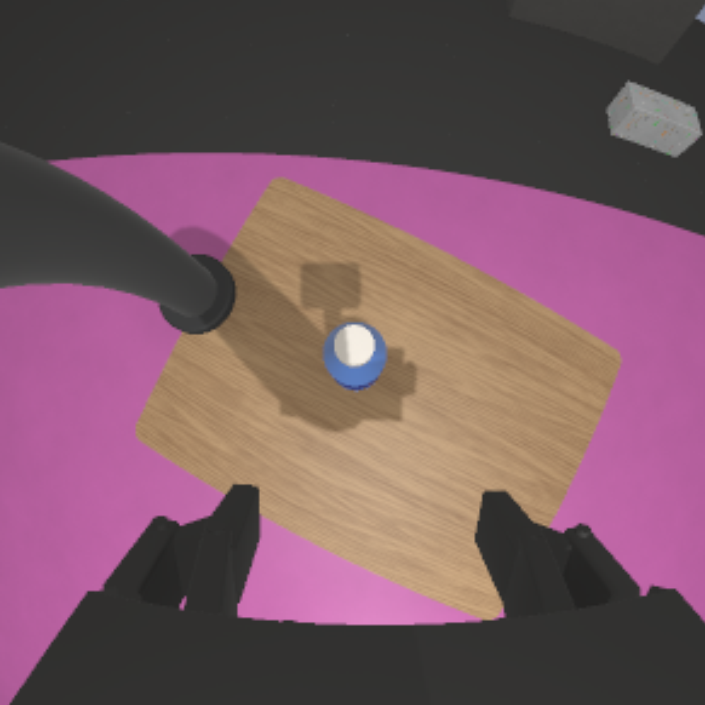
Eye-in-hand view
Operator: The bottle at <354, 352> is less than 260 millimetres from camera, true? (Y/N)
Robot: N
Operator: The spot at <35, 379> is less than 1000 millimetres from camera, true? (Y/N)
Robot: Y
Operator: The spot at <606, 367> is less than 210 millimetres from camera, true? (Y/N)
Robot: N
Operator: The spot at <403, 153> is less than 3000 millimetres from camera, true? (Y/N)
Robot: Y
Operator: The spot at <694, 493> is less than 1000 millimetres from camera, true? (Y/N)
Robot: Y
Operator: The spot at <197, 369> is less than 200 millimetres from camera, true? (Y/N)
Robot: N
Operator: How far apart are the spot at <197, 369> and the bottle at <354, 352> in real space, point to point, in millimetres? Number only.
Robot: 232
